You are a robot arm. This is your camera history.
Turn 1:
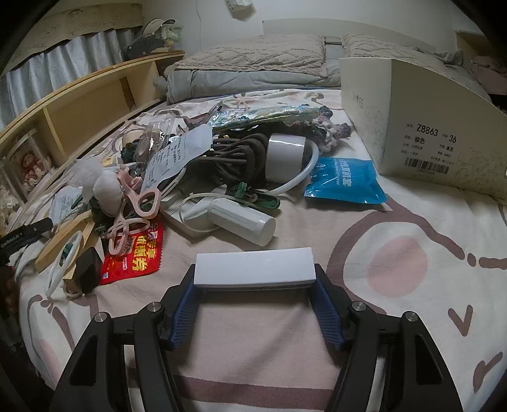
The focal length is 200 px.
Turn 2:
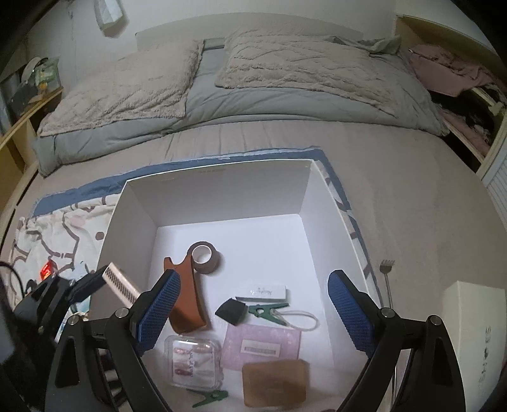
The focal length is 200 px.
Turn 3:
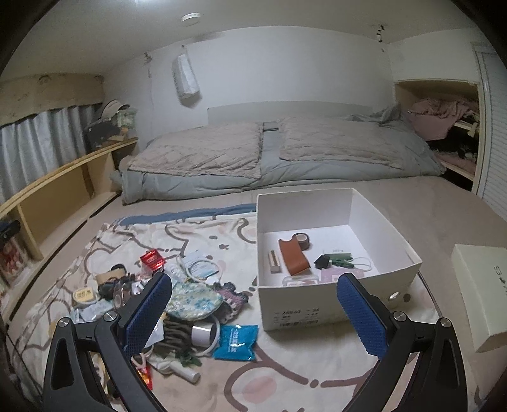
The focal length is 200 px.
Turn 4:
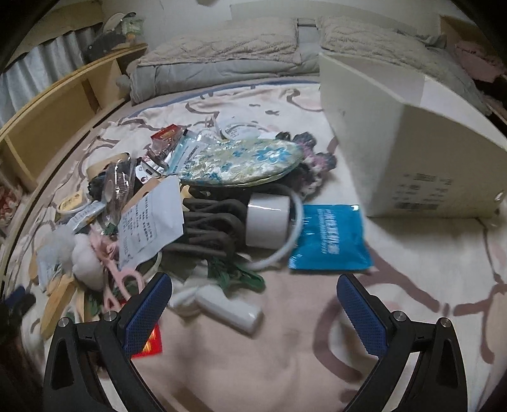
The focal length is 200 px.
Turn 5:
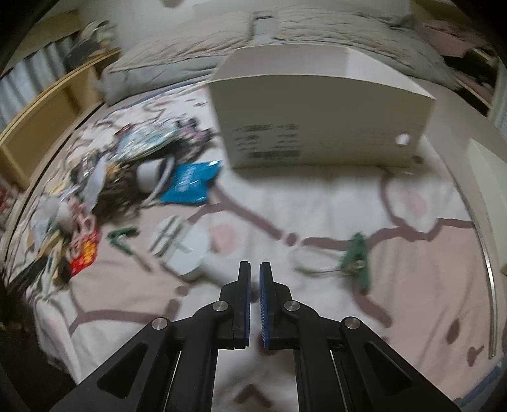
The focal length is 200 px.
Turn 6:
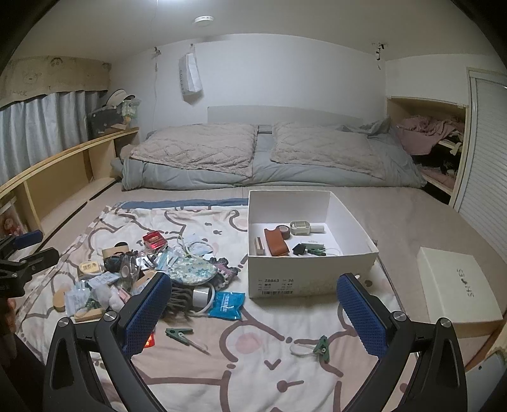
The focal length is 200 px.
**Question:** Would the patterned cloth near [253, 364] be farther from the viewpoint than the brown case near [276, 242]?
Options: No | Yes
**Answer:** No

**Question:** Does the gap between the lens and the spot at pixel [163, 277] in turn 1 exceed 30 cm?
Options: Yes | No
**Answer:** No

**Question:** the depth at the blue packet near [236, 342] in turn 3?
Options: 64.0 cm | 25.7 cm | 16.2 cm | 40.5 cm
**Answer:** 25.7 cm

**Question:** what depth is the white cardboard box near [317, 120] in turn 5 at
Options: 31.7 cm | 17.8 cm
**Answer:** 17.8 cm

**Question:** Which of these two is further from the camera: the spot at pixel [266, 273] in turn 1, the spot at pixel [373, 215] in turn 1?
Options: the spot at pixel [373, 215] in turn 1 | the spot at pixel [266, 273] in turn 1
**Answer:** the spot at pixel [373, 215] in turn 1

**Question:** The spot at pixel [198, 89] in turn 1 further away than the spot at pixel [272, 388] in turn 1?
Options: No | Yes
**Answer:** Yes

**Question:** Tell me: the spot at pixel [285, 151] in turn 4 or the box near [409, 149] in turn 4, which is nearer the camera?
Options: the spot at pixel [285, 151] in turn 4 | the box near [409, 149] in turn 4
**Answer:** the box near [409, 149] in turn 4

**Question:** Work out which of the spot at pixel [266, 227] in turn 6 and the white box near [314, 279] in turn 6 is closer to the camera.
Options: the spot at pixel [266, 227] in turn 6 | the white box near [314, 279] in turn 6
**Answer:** the white box near [314, 279] in turn 6

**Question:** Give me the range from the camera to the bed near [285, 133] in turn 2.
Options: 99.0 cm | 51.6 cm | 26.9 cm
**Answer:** 51.6 cm

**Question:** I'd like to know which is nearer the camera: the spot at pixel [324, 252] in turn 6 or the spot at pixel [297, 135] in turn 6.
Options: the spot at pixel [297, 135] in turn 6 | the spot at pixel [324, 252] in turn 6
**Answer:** the spot at pixel [324, 252] in turn 6

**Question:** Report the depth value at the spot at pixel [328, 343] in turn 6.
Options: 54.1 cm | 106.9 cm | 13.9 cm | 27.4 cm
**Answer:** 27.4 cm

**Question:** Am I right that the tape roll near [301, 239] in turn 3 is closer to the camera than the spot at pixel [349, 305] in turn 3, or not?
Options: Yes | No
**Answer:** No

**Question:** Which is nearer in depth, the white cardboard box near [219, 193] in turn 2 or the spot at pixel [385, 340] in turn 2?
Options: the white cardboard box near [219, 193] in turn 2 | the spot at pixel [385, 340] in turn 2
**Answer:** the spot at pixel [385, 340] in turn 2

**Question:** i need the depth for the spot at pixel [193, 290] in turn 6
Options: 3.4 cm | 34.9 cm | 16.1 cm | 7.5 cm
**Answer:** 34.9 cm

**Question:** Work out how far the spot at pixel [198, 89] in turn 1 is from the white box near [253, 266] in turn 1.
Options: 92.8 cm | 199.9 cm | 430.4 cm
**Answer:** 92.8 cm

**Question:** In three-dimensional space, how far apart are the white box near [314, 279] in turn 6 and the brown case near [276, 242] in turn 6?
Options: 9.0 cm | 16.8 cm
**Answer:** 16.8 cm

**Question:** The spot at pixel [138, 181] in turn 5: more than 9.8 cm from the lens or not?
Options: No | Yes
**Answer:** Yes

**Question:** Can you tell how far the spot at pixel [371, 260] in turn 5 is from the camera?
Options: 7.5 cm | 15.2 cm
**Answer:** 15.2 cm

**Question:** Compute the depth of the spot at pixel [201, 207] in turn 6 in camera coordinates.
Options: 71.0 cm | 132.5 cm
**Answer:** 71.0 cm

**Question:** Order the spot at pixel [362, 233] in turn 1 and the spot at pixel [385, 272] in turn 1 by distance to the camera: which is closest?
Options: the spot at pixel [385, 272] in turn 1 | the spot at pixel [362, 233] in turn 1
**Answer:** the spot at pixel [385, 272] in turn 1

